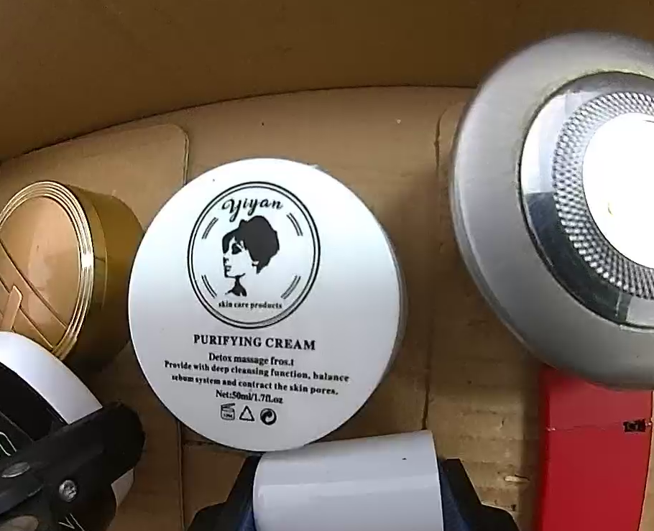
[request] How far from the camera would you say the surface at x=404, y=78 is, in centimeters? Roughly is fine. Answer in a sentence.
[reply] Along the camera's viewing axis, the surface at x=404, y=78 is 12 centimeters out.
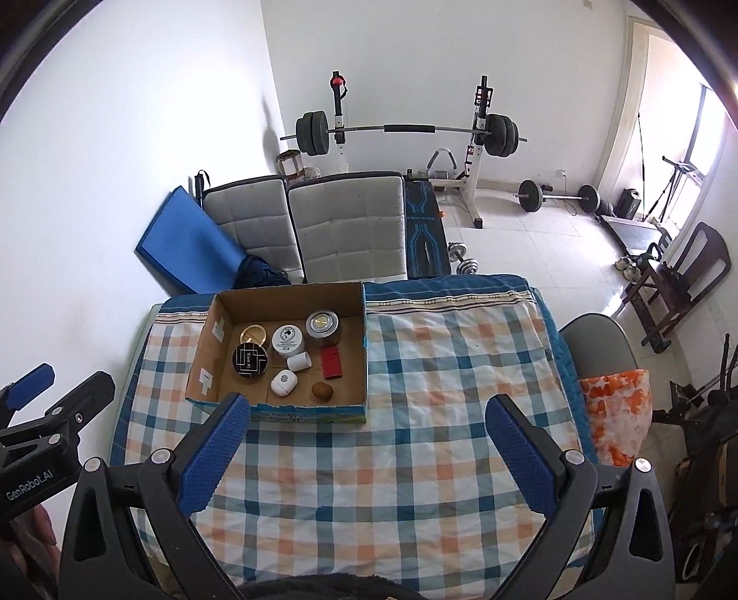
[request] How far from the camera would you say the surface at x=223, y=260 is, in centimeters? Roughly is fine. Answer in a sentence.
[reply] Along the camera's viewing axis, the surface at x=223, y=260 is 99 centimeters out.
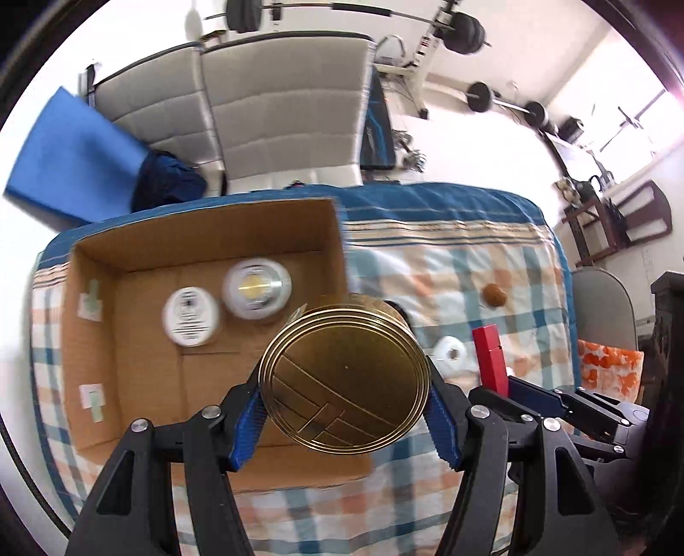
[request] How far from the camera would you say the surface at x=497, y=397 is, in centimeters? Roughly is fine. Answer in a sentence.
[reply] Along the camera's viewing axis, the surface at x=497, y=397 is 13 centimeters out.
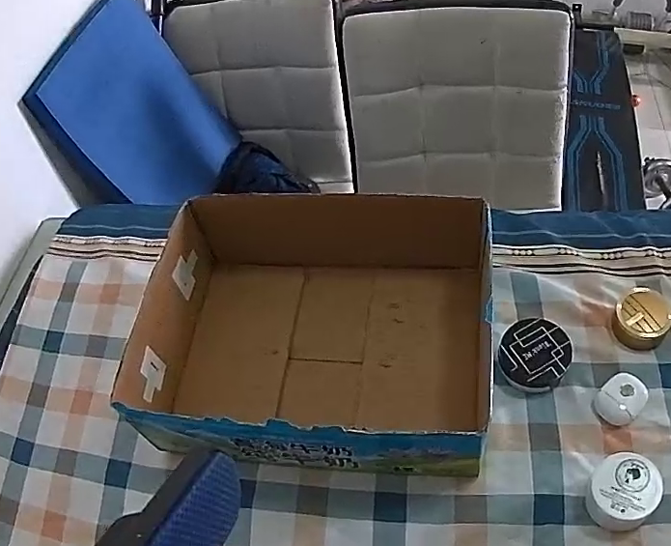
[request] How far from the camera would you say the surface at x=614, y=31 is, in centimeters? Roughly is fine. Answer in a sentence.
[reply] Along the camera's viewing axis, the surface at x=614, y=31 is 185 centimeters out.
